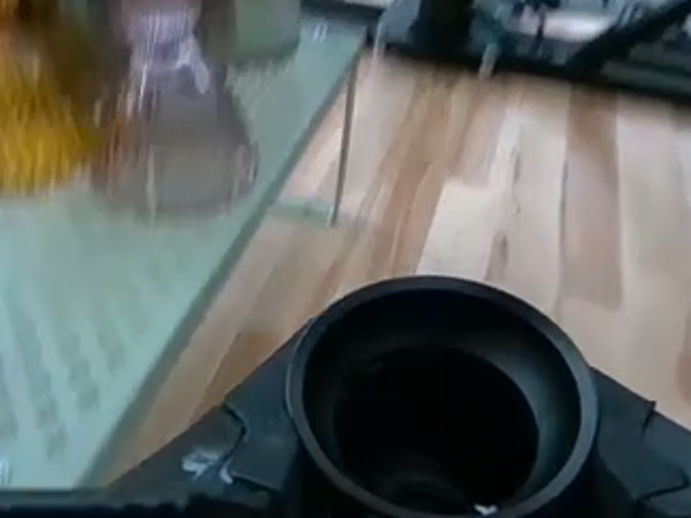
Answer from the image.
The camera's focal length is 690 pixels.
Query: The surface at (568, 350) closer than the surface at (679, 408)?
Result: yes
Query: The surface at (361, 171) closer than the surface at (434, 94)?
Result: yes
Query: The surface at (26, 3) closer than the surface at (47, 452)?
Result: no
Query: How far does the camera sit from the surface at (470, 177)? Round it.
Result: 21 inches from the camera.
